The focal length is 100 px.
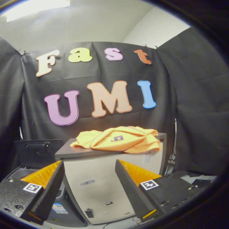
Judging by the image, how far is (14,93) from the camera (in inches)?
20.02

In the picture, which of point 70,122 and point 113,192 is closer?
point 113,192

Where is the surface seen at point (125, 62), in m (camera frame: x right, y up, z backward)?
(0.135, 0.586, -0.917)

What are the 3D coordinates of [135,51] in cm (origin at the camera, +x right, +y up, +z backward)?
(30.0, 83.5, -100.0)

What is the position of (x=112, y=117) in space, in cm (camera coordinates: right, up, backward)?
(-1.3, -2.7, -82.1)

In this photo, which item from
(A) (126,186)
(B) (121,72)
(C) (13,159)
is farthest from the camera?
(B) (121,72)

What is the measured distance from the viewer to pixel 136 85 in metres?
0.91

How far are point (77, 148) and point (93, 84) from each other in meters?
0.64

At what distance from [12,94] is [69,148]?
706mm

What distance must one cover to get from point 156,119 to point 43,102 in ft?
3.31

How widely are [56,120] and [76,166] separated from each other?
59.5cm

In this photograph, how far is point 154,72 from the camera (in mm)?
1012

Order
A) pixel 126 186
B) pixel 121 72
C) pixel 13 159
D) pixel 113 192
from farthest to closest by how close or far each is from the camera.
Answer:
pixel 121 72
pixel 13 159
pixel 113 192
pixel 126 186

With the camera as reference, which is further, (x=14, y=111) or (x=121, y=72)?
(x=121, y=72)

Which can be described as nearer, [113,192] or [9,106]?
[113,192]

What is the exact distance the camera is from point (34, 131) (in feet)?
2.11

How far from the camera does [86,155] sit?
0.26 metres

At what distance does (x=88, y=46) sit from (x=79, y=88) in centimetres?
56.4

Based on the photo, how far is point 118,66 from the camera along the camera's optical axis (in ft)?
2.90

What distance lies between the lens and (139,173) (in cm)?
10.0

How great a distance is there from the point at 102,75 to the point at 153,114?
0.60 m

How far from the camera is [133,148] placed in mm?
285

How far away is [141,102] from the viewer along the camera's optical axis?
0.90 meters
